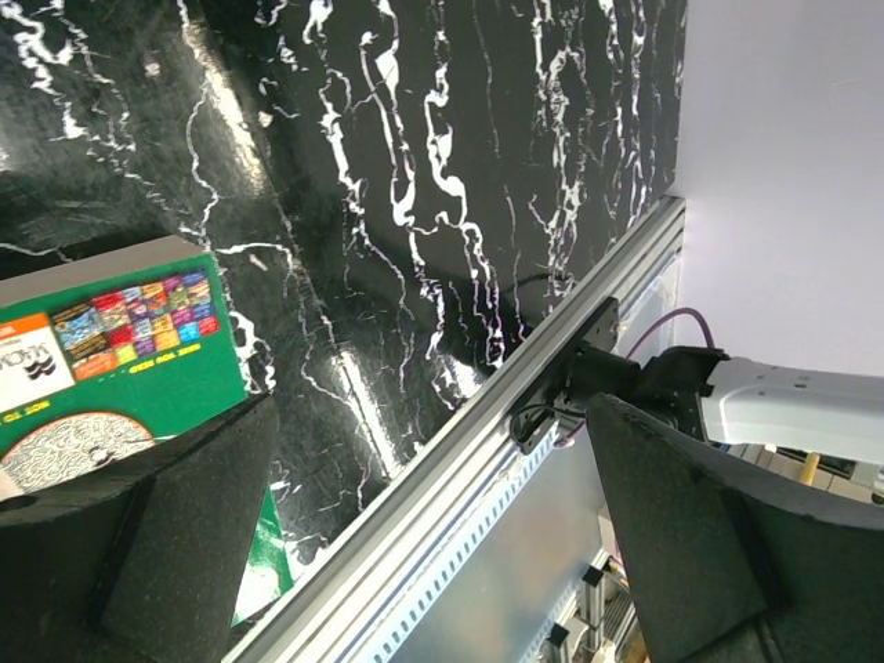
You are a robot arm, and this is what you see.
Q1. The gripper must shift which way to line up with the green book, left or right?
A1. Left

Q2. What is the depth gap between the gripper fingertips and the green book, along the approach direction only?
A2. About 39 millimeters

